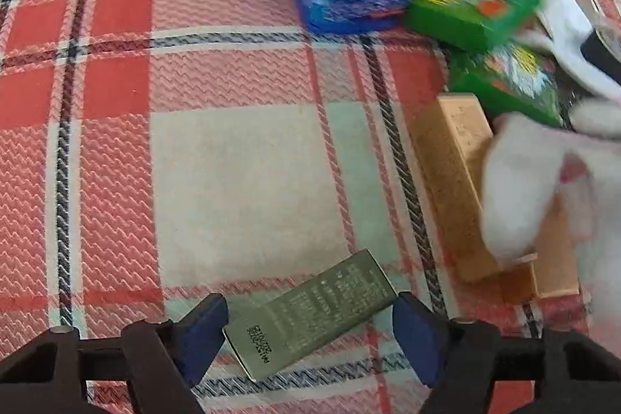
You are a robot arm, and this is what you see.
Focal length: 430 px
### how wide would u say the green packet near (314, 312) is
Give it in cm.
2.1 centimeters

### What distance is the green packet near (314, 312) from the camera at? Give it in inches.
5.4 inches

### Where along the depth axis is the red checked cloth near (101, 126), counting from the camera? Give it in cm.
17.5 centimeters

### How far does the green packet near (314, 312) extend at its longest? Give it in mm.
56 millimeters

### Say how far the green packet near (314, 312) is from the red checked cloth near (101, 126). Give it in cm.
12.3 centimeters

